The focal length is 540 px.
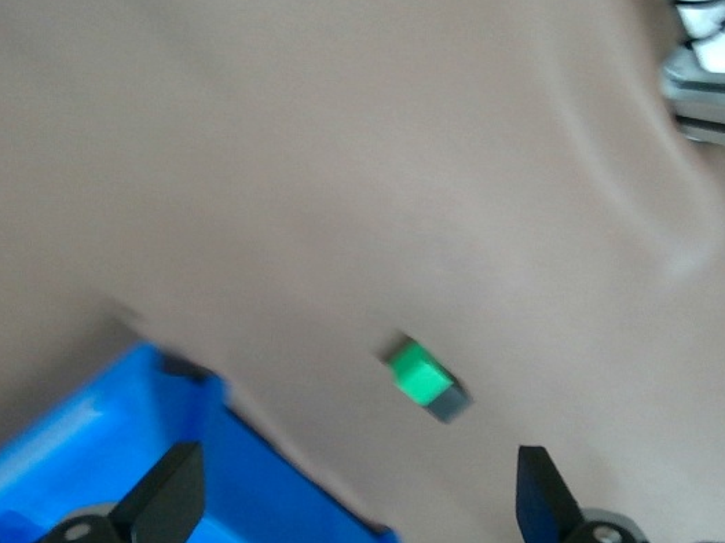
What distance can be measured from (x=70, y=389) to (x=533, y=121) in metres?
0.41

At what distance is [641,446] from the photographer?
533 mm

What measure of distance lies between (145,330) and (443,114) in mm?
277

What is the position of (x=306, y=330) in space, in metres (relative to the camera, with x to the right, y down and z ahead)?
(-0.045, 0.048, 0.432)

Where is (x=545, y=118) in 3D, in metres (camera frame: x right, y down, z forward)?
(0.139, -0.116, 0.398)

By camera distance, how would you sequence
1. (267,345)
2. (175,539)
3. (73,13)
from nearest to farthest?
(175,539)
(73,13)
(267,345)

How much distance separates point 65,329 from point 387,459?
28.9 cm

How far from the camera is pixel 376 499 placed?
51.0 centimetres

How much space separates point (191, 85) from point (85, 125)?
0.07 meters

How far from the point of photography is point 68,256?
0.39m

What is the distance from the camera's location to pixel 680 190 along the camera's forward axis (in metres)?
0.45

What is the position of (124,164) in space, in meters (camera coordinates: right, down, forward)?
(-0.159, -0.072, 0.368)

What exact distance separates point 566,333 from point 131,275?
36.3cm

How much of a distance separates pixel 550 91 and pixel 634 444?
372 mm

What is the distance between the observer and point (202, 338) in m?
0.42

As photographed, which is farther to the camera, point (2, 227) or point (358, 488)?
point (358, 488)

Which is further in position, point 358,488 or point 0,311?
point 358,488

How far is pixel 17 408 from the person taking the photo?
1.388 feet

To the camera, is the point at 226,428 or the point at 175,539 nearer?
the point at 175,539

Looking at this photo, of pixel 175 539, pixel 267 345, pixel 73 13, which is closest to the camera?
pixel 175 539

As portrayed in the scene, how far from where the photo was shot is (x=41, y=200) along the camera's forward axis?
369mm

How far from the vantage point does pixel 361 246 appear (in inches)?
16.28

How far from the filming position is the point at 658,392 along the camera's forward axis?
51.0 cm
